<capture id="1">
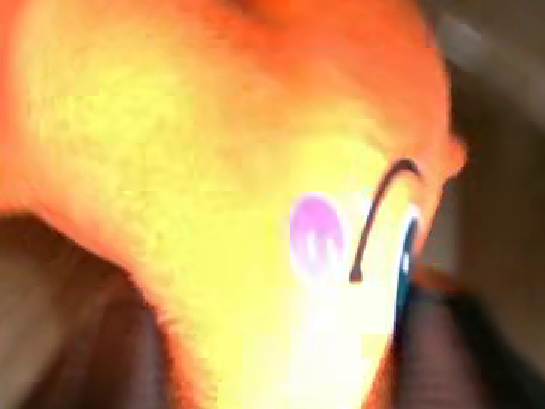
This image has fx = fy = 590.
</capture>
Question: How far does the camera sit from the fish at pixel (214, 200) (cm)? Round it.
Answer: 8

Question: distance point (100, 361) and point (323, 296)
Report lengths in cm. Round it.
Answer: 3

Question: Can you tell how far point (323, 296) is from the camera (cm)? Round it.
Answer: 8

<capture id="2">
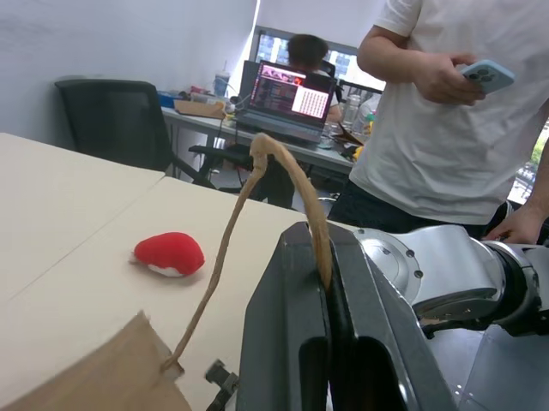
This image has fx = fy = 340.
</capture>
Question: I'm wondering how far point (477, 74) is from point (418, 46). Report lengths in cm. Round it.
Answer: 21

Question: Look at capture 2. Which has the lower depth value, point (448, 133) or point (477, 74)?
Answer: point (477, 74)

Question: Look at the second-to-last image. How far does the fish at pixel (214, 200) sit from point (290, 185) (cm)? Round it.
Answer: 1

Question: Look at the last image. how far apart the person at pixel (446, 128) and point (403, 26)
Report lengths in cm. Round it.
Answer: 26

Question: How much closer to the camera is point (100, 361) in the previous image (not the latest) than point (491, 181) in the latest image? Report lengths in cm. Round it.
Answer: 74

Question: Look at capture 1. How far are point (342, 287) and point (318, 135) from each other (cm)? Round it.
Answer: 2

